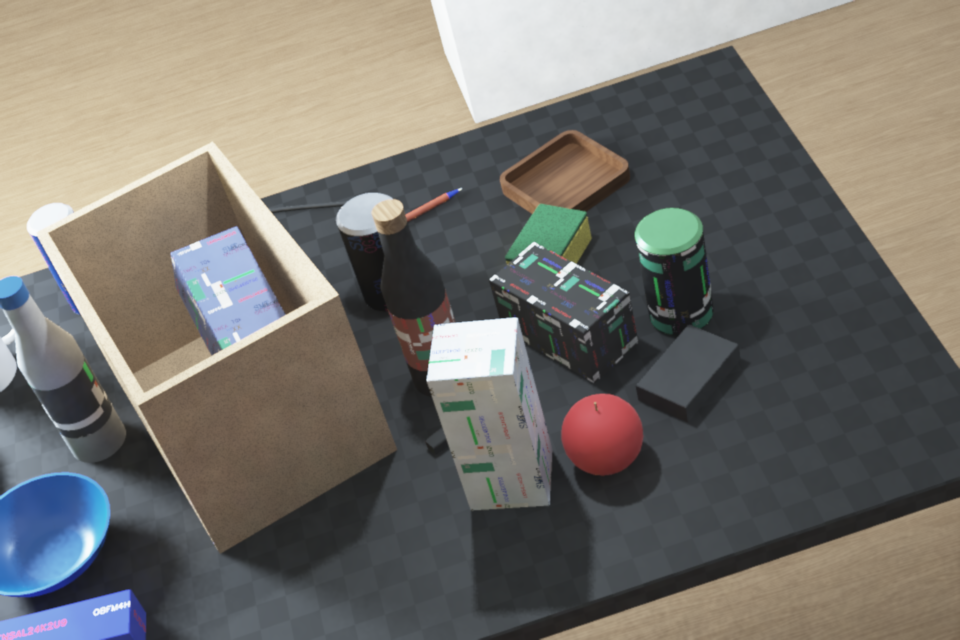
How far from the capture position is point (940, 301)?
2368 mm

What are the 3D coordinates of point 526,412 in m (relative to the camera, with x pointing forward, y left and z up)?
(1.318, -0.041, -0.082)

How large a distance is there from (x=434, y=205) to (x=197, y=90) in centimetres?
163.5

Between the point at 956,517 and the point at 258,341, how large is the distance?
118.4cm

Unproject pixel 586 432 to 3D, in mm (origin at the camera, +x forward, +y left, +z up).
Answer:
(1366, -98, -103)

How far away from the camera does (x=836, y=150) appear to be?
266.9cm

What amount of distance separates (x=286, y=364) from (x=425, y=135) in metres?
1.652

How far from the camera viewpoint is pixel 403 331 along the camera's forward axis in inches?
57.57

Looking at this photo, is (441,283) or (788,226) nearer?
(441,283)

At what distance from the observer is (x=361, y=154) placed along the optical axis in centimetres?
294.5

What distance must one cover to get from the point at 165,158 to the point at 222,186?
5.148 ft

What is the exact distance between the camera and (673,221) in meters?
1.455

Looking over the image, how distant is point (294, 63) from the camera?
3.220m

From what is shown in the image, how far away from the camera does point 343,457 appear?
1451 mm

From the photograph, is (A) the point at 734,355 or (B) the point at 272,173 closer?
(A) the point at 734,355

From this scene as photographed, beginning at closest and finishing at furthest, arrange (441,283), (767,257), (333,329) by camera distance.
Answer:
(333,329) < (441,283) < (767,257)

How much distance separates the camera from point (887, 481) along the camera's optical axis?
1339mm

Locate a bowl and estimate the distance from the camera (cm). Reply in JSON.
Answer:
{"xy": [50, 532], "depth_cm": 149.6}
